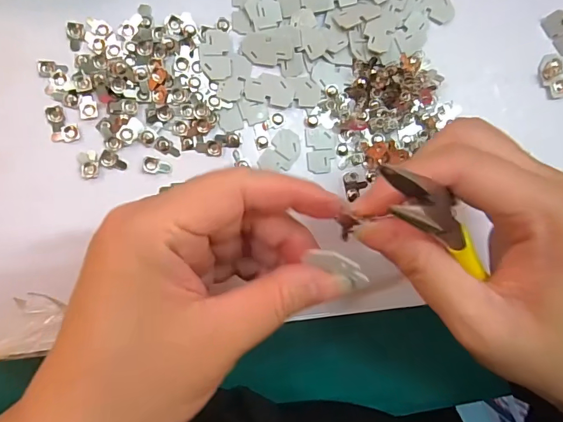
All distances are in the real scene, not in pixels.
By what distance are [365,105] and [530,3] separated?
0.126m

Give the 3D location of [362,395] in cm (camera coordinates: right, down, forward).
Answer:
(4.9, 11.0, 26.7)

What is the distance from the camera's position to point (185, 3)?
0.226 meters

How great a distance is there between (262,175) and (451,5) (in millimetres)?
176

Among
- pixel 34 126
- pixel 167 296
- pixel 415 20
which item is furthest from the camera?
pixel 415 20

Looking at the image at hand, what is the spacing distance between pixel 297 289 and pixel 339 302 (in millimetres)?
87

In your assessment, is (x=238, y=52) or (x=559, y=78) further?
(x=559, y=78)

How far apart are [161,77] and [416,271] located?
155mm

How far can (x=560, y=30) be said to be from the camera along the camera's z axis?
0.252 m

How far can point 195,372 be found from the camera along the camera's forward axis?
14.8 cm

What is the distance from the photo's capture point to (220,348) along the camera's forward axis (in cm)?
15.3

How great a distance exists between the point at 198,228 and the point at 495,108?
0.655 ft

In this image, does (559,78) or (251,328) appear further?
(559,78)

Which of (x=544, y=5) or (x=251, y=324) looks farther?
(x=544, y=5)

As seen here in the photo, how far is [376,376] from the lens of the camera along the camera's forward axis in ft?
0.891

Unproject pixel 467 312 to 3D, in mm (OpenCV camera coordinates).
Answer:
(69, 37, 163)

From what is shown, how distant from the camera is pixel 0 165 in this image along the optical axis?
0.693 ft

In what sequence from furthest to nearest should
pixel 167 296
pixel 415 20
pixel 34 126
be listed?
pixel 415 20 → pixel 34 126 → pixel 167 296

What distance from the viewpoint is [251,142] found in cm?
23.2

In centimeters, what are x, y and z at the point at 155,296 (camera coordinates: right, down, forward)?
(-4.1, 2.8, 14.4)

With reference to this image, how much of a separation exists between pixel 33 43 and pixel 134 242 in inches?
5.49

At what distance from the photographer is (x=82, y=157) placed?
0.709 ft

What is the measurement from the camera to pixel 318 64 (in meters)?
0.233
